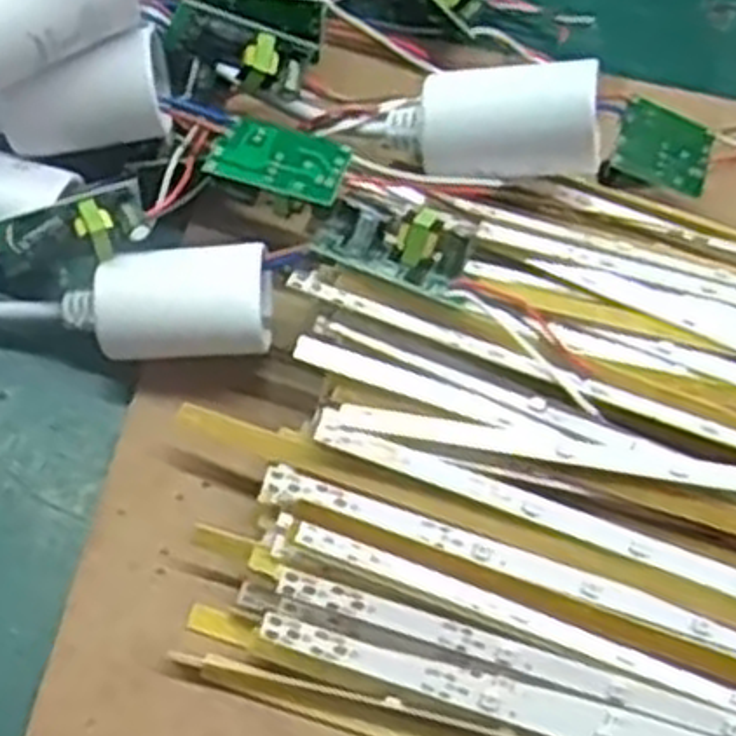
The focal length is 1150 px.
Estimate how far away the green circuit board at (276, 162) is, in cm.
30.0
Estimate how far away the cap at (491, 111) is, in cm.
29.5
